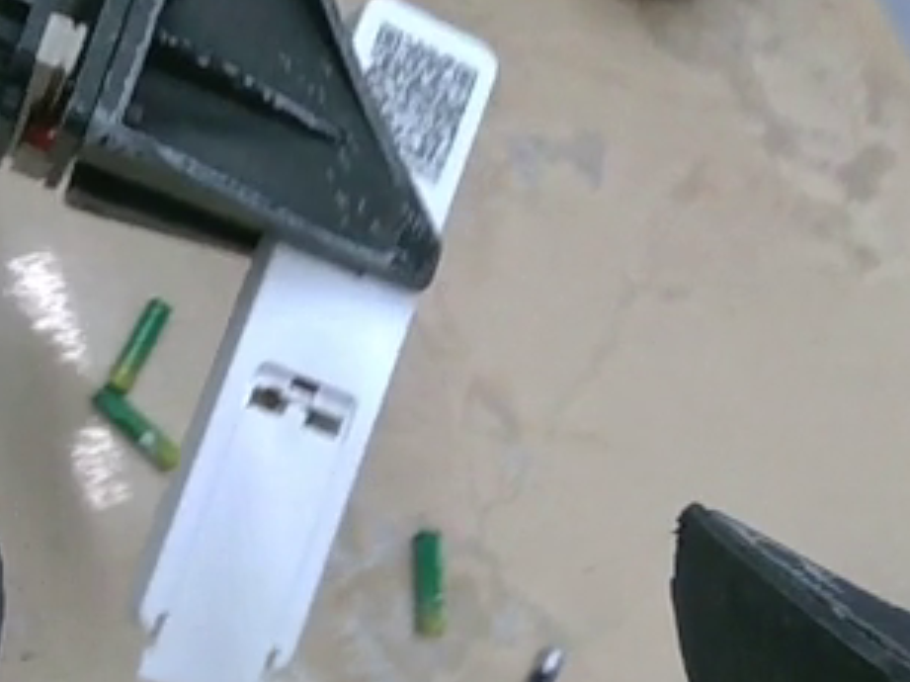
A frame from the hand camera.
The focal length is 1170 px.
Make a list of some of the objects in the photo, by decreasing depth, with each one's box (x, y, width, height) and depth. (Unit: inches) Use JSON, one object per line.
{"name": "green battery", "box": [107, 299, 65, 95], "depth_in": 19.2}
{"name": "green battery", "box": [412, 528, 36, 110], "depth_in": 19.2}
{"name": "green battery", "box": [92, 388, 89, 83], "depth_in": 18.5}

